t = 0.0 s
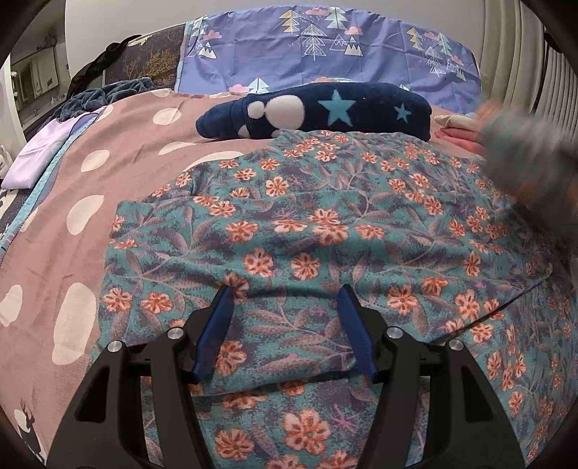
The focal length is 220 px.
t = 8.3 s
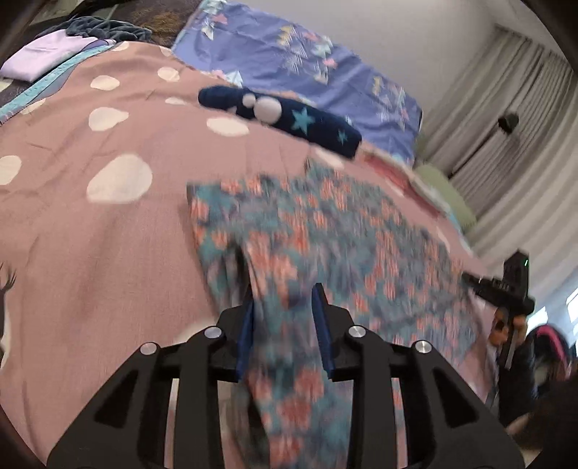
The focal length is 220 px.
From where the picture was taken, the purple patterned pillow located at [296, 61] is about 0.809 metres away.
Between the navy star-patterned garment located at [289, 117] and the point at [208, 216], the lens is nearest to the point at [208, 216].
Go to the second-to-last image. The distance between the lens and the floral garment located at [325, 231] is 0.130 metres.
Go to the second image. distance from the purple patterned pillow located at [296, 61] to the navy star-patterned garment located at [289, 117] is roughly 0.674 metres
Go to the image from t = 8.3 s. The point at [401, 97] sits 1.054 metres from the camera.
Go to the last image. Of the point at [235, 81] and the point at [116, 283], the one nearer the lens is the point at [116, 283].
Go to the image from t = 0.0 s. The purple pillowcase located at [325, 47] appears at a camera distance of 0.635 metres.
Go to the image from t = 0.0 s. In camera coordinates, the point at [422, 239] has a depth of 0.128 metres.
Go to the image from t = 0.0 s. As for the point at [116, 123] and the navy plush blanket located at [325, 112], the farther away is the point at [116, 123].
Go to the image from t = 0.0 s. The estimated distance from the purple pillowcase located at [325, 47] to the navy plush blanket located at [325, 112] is 0.670 metres.
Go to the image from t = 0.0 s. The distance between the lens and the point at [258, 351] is 0.089 metres.
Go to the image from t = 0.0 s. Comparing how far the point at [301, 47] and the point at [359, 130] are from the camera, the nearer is the point at [359, 130].
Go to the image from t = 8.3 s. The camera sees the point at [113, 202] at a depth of 0.140 metres.
